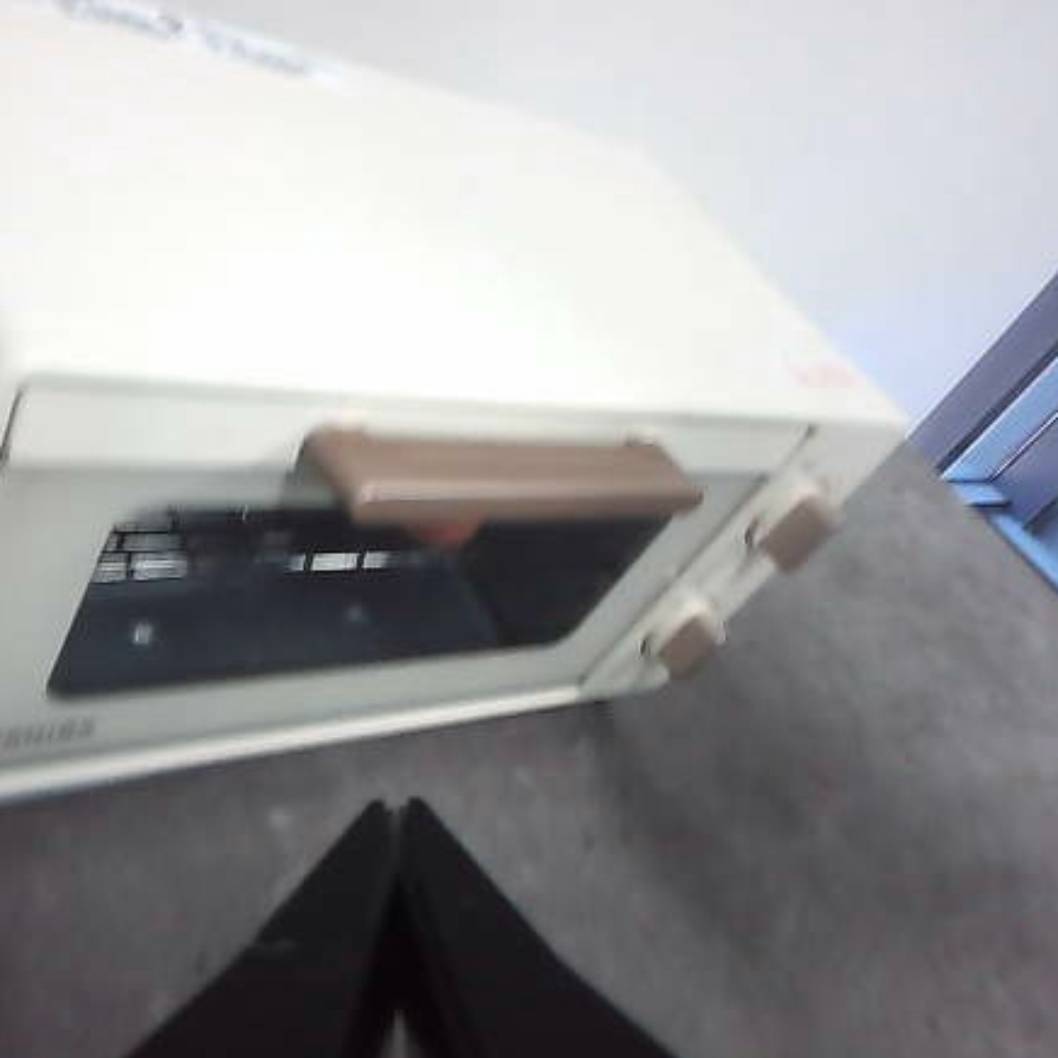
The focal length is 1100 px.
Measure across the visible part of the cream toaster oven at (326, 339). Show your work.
Actual size ≈ 26.6 cm
Endpoints: (277, 42), (392, 729)
Size in the image = sqrt((392 - 277)^2 + (729 - 42)^2) = 697 px
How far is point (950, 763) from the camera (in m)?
0.674
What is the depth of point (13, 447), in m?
0.239
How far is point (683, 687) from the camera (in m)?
0.607
